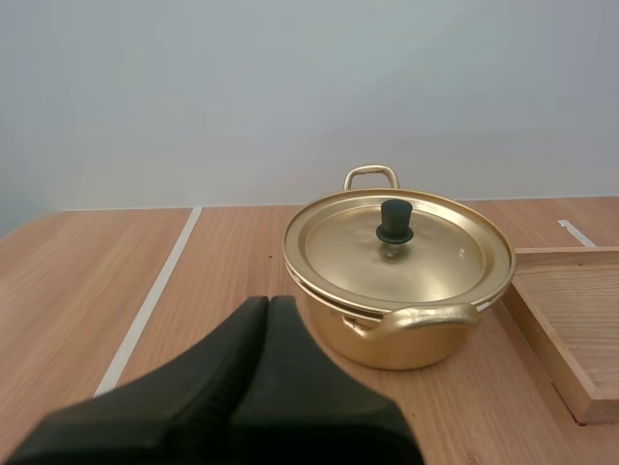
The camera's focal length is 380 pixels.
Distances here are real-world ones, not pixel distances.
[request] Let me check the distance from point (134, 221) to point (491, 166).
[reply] Roughly 46.0 cm.
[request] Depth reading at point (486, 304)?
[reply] Roughly 23.1 cm.
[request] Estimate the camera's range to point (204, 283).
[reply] Roughly 36.9 cm.
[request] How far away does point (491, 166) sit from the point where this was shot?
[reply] Roughly 47.1 cm.
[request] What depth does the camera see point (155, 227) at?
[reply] Roughly 46.6 cm.
